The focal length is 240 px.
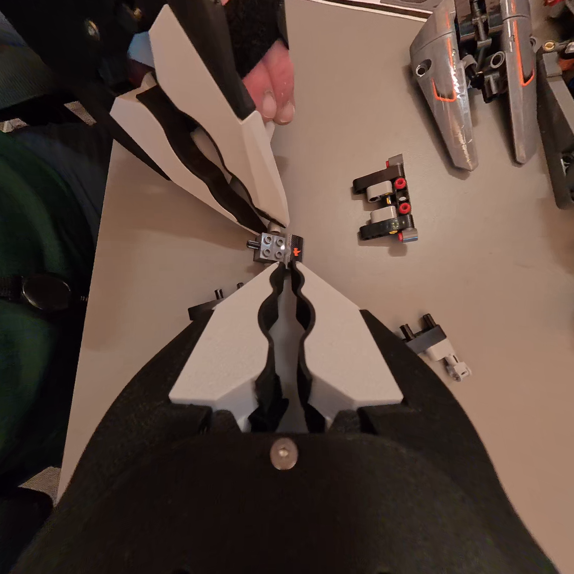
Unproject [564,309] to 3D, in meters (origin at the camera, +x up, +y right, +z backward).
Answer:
(-0.013, 0.156, -0.135)

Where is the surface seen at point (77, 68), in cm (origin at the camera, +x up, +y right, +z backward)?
(9.9, -9.4, -10.9)

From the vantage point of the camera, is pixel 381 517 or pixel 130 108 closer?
pixel 381 517

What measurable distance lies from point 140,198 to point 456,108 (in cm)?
23.1

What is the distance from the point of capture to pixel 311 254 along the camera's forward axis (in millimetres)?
164

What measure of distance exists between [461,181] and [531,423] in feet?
0.477

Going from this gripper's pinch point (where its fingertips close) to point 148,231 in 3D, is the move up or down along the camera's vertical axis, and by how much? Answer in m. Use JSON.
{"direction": "up", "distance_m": 0.029}

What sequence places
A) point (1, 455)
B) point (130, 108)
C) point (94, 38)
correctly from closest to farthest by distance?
1. point (94, 38)
2. point (130, 108)
3. point (1, 455)

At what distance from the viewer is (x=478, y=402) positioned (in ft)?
0.445

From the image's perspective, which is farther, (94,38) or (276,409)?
(276,409)

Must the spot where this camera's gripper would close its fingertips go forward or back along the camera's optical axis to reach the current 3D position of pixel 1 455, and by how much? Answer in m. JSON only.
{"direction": "forward", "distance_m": 0.030}

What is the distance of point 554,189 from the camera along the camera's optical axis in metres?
0.145

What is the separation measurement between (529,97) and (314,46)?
0.495 feet

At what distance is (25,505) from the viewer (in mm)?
231

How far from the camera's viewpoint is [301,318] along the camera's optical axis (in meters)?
0.111

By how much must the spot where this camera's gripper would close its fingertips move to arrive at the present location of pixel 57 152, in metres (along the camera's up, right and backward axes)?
(0.138, -0.262, -0.122)

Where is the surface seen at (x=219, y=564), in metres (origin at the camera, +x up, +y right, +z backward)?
(-0.042, -0.010, -0.037)

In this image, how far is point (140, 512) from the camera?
42mm

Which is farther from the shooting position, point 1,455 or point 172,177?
point 1,455

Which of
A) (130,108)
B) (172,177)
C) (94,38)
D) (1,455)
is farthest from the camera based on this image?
(1,455)

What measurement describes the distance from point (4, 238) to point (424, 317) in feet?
0.930

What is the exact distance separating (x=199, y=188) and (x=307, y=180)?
2.97 inches

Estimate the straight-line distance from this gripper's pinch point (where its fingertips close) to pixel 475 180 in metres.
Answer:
0.131

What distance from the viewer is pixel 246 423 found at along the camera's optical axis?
15.0cm

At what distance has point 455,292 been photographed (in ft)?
0.479

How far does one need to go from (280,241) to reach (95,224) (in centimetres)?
23.0

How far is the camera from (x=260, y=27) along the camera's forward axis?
102 mm
